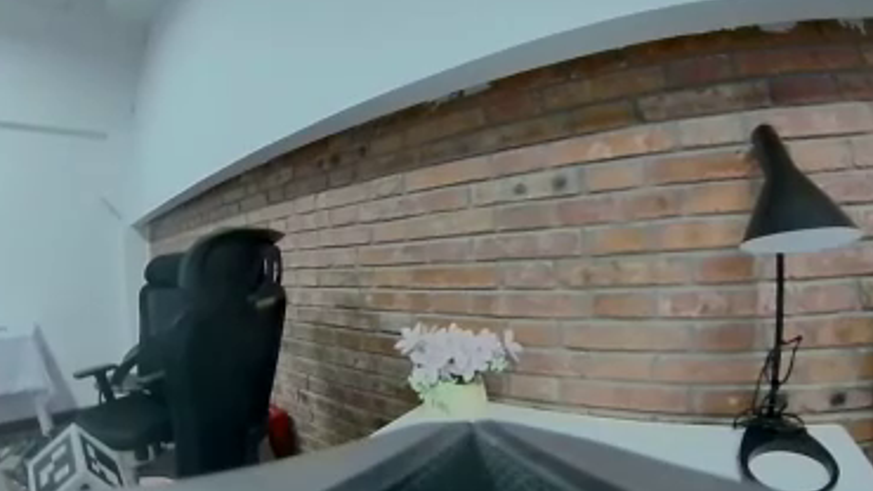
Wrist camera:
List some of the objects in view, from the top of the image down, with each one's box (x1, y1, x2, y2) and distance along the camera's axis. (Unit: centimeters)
- black office chair: [76, 229, 285, 477]; 58.9 cm
- white vase: [422, 378, 488, 420]; 65.4 cm
- red fire extinguisher: [267, 406, 300, 460]; 117.5 cm

